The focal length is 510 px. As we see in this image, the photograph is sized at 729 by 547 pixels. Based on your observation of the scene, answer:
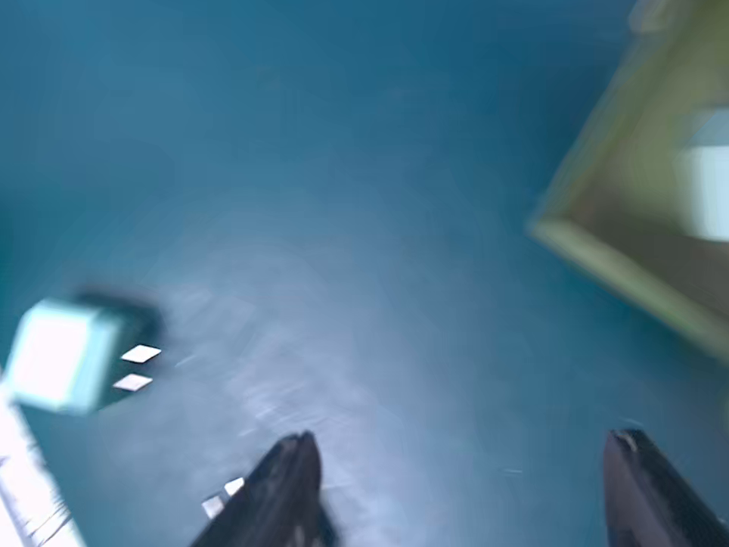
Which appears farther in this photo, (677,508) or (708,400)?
(708,400)

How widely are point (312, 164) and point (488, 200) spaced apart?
100 mm

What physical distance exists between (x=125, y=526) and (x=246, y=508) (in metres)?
0.255

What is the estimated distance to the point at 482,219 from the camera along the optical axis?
10.67 inches

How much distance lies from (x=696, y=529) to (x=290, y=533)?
0.183 feet

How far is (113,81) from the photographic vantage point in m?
0.312

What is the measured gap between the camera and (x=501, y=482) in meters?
0.265

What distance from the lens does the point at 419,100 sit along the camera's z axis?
280 mm

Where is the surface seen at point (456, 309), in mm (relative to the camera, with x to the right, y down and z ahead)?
(50, 17, 272)

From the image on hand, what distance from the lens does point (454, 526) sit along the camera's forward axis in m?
0.269

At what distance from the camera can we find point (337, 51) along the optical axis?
289mm

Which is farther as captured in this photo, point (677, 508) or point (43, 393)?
point (43, 393)

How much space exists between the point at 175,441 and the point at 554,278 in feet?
0.698

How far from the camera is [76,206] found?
12.25 inches

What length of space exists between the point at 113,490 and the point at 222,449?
58 millimetres

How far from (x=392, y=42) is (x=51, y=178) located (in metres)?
0.206

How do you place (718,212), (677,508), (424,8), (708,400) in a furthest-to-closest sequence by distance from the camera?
(424,8) > (708,400) > (718,212) > (677,508)

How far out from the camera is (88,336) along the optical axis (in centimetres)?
28.2

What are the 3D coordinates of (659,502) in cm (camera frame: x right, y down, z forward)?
(4.3, 3.1, 7.3)

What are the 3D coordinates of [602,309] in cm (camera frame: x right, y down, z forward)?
(12.7, 1.8, 25.8)

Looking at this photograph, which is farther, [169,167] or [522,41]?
[169,167]

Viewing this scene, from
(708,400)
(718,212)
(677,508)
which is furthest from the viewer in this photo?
(708,400)

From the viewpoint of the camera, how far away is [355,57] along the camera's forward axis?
28.7 cm
